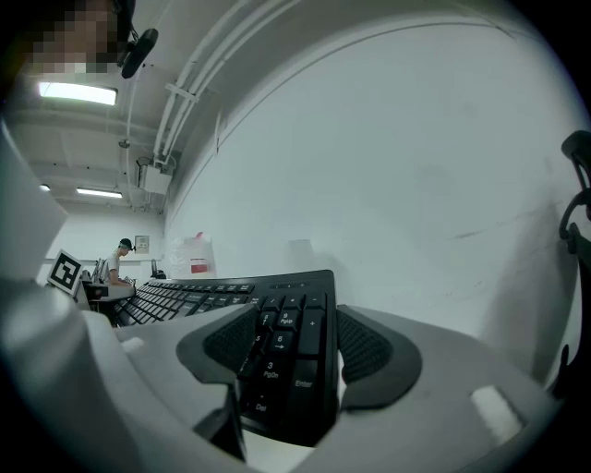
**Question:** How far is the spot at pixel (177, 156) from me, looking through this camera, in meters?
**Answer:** 2.11 meters

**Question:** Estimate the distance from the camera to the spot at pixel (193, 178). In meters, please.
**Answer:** 1.51 meters

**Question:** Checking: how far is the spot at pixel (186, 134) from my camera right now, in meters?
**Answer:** 1.83 meters

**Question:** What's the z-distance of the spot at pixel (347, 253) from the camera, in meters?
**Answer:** 0.42 meters

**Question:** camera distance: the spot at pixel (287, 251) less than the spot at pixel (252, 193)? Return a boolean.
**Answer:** true

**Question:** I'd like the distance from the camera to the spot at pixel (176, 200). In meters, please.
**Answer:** 2.22 meters

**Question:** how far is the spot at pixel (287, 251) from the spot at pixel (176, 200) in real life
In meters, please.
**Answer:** 3.04 meters

